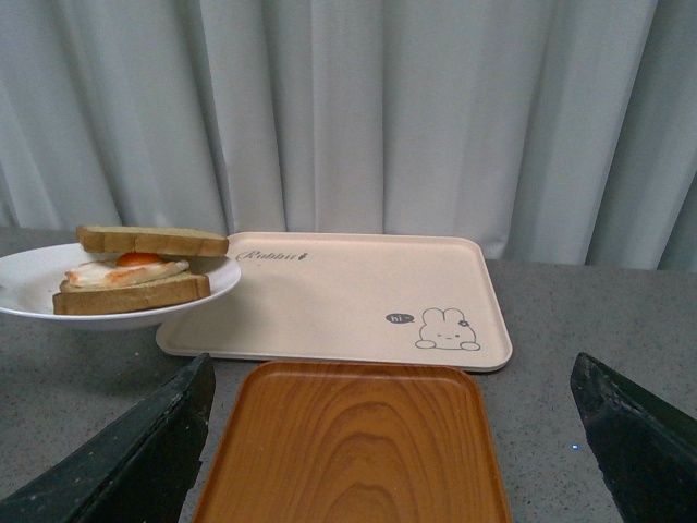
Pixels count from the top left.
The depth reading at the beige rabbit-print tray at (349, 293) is 21.5 inches.
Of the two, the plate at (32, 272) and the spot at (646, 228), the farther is the spot at (646, 228).
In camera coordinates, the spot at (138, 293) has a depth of 14.0 inches.
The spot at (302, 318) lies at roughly 20.0 inches from the camera.
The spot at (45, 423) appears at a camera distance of 15.2 inches.
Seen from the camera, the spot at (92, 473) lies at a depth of 2.6 inches.
